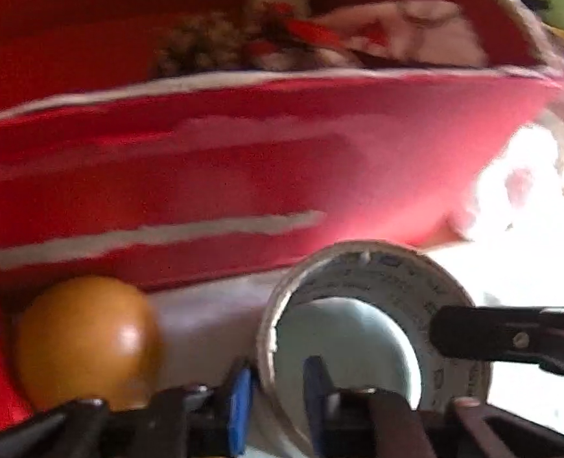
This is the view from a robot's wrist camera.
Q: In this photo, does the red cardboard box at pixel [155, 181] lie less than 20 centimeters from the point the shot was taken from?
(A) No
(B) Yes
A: B
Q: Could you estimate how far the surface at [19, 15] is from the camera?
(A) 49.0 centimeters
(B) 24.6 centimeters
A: B
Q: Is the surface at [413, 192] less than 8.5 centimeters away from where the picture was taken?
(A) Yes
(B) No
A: B
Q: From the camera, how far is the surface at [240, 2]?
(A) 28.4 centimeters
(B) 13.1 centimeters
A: A
